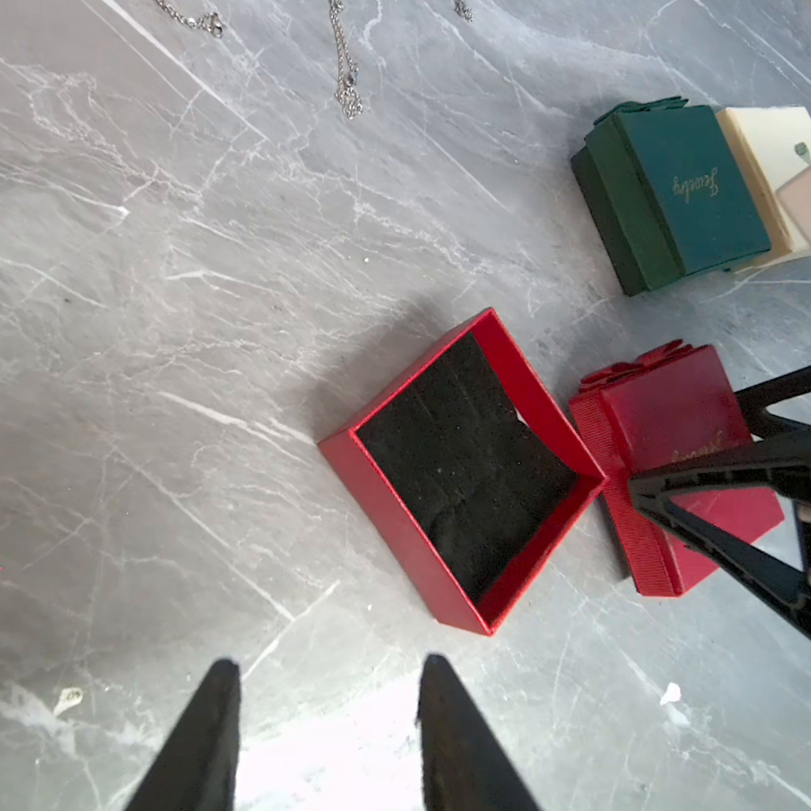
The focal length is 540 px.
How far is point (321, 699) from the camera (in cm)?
18.5
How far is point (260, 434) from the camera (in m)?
0.200
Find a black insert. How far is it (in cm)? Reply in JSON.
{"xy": [480, 481], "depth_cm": 22.1}
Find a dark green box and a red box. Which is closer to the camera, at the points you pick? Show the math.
Dark green box: pixel (666, 195), depth ≈ 27.0 cm
Red box: pixel (459, 611), depth ≈ 19.2 cm
Depths: 19.2 < 27.0
Answer: red box
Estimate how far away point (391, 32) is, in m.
0.277
